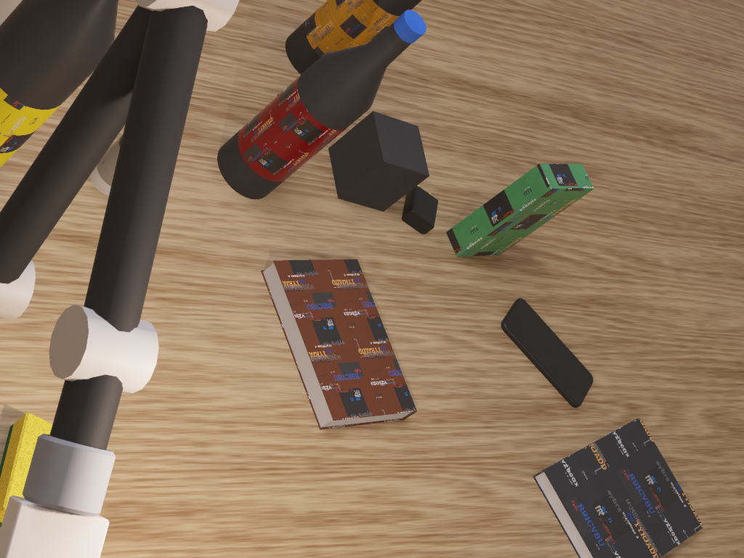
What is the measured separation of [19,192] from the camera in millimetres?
1311

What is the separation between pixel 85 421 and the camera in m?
1.201

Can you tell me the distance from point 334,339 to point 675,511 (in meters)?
0.547

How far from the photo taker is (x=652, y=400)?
2228mm

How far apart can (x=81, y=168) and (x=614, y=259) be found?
46.78 inches

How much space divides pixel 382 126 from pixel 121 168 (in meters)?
0.800

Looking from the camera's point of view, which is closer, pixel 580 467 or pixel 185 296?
pixel 185 296

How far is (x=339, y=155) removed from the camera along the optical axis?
2016 millimetres

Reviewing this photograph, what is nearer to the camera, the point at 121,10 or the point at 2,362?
the point at 2,362

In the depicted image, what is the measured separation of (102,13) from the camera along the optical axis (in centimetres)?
146.3

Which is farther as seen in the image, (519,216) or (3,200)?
(519,216)

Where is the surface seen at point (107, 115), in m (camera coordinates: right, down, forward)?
(-0.198, -0.123, 1.260)

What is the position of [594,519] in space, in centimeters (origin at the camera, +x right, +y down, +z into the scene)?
(26.4, 28.5, 199.5)

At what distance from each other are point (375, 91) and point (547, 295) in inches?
20.03

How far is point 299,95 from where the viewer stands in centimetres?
179.8

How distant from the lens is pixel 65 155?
128.0 centimetres

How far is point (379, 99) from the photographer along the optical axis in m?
2.156
